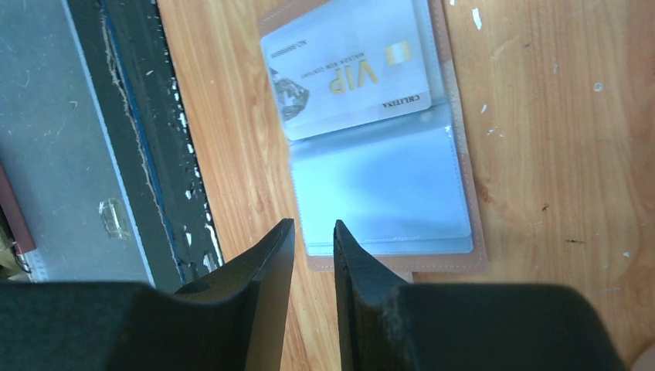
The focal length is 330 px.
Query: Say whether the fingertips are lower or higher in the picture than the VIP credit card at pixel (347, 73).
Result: lower
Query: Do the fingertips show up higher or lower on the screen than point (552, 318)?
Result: higher
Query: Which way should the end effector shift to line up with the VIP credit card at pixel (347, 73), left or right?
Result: right
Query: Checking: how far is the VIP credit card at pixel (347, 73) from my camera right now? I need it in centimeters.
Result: 16.8 cm
